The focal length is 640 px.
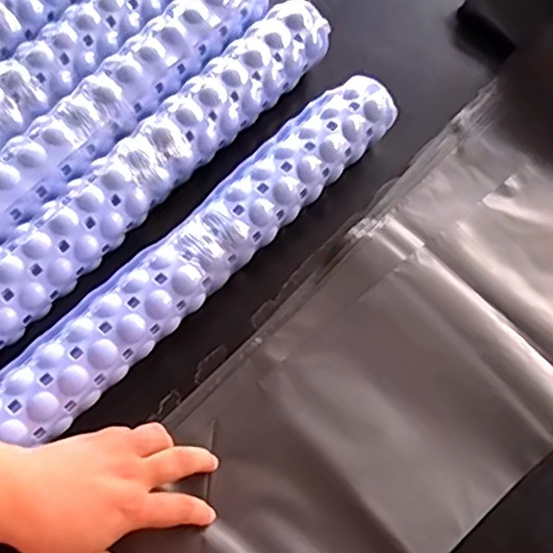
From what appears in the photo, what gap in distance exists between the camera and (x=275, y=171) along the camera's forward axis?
1.836 feet

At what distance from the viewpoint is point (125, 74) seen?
1.941 feet

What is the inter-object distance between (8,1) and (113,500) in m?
0.464

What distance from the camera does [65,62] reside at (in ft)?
1.956

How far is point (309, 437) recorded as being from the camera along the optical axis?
1.672ft

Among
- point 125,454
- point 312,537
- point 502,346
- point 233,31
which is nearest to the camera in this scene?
point 125,454

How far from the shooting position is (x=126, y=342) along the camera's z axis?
0.485m

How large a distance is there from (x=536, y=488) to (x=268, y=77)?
0.423 m

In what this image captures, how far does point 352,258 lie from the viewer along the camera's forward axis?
1.916 ft

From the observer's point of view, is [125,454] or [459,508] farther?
[459,508]

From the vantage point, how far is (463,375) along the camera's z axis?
1.801ft

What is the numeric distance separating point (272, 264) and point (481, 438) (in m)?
0.231

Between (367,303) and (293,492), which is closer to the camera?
(293,492)

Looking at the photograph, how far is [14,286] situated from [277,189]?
0.227 metres

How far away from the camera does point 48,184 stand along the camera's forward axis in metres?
0.548

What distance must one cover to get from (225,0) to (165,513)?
0.464m

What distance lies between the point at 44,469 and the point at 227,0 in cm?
45.7

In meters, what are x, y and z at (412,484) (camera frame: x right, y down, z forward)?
(0.107, 0.166, 0.498)

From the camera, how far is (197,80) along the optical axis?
0.599 meters

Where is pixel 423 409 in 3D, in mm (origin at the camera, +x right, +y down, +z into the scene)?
(120, 113, 535)

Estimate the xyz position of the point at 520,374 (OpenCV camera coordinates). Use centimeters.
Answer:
(20.2, 8.6, 55.3)

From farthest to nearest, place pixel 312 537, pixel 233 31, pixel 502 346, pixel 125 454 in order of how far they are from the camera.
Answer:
pixel 233 31, pixel 502 346, pixel 312 537, pixel 125 454
